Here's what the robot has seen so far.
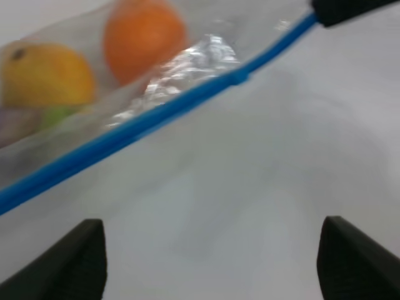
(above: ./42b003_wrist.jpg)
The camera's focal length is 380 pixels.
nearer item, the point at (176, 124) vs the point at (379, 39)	the point at (176, 124)
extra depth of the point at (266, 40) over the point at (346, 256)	28.8cm
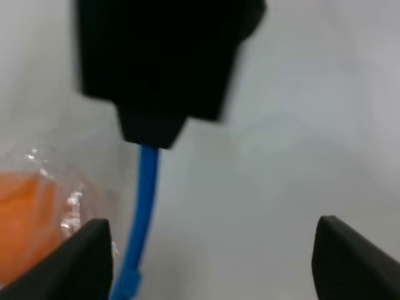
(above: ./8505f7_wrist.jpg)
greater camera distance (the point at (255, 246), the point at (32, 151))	the point at (32, 151)
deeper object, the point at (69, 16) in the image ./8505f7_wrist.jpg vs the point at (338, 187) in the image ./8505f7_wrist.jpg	the point at (69, 16) in the image ./8505f7_wrist.jpg
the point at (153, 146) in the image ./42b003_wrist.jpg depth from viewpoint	32.6cm
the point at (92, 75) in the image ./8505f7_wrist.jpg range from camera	11.4cm
